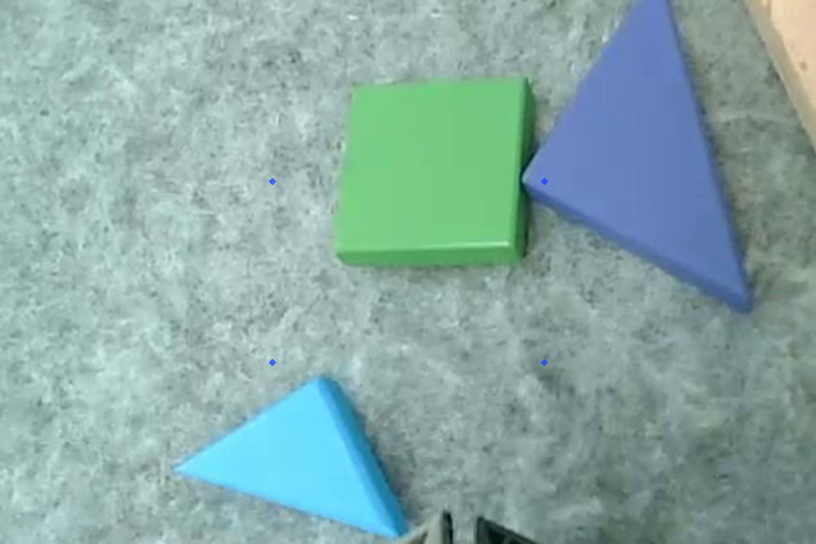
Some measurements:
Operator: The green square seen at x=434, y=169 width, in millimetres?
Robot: 38 mm
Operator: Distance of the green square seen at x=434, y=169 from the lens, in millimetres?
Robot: 174 mm
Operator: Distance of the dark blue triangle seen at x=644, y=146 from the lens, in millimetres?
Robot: 166 mm
